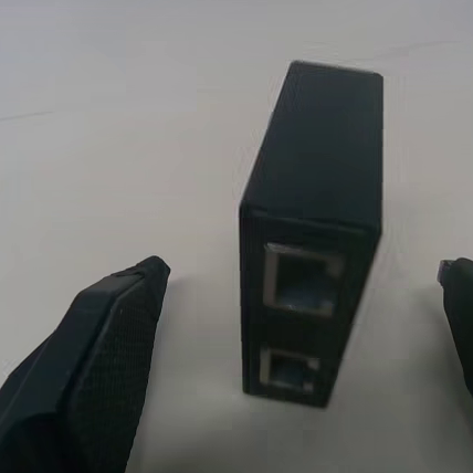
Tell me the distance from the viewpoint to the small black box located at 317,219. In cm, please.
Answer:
around 6.2 centimeters
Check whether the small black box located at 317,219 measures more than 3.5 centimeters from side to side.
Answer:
no
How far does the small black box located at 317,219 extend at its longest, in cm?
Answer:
around 7.4 centimeters
